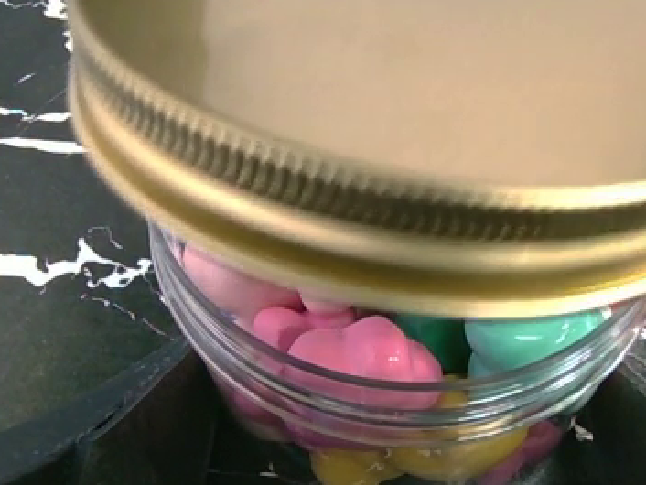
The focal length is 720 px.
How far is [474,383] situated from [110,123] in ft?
0.179

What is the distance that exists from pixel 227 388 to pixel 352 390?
0.034 meters

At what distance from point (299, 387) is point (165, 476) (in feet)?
0.110

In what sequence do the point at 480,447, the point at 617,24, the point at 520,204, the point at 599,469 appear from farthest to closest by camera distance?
the point at 599,469
the point at 480,447
the point at 617,24
the point at 520,204

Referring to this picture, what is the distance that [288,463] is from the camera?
0.135m

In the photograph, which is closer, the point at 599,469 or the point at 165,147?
the point at 165,147

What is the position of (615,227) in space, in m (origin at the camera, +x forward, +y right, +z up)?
(0.058, 0.025, 0.001)

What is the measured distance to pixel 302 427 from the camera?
0.339ft

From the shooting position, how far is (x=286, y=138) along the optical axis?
5.9 cm

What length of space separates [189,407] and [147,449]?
0.064 feet

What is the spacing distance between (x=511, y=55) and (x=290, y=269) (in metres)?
0.032

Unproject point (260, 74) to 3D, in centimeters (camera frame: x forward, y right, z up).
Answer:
(6.7, -0.5, 1.5)

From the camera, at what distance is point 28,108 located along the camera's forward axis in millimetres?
201

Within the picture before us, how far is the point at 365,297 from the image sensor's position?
61 millimetres

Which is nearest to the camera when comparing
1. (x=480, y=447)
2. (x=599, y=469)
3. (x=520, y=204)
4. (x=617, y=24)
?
(x=520, y=204)

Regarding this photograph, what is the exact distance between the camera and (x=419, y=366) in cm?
10.0

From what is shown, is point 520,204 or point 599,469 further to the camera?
point 599,469

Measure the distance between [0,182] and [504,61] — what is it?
0.499 ft

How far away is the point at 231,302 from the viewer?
118mm

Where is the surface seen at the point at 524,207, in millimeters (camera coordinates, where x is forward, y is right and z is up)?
(55, 16, 3)

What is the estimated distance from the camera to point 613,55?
73 mm

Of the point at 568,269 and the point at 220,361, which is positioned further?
the point at 220,361

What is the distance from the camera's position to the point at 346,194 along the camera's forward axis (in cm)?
5.7
